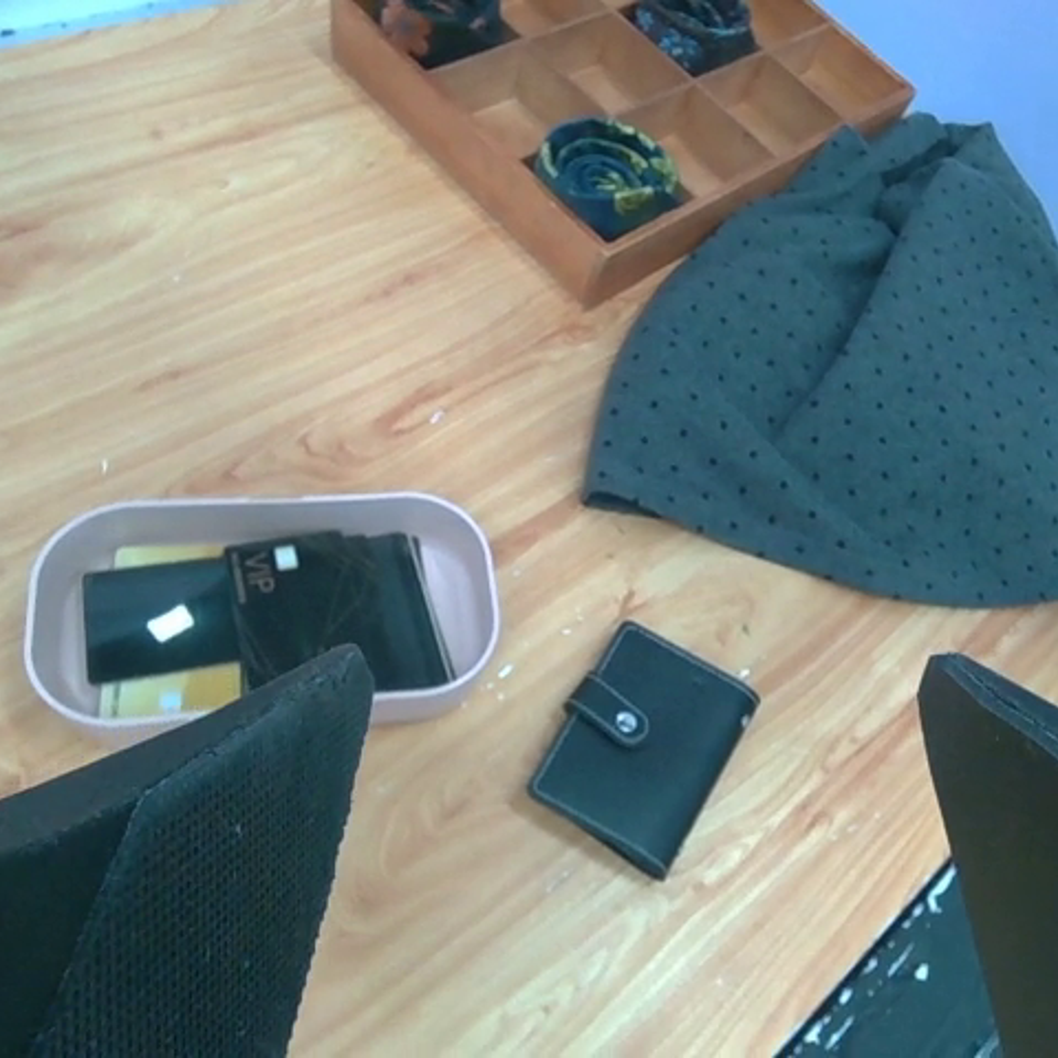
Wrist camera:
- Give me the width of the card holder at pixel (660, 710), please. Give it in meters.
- 0.079 meters
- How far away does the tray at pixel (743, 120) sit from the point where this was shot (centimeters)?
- 71.8 centimeters
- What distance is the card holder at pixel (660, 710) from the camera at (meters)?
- 0.458 meters
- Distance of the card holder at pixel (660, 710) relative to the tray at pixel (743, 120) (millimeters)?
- 481 millimeters
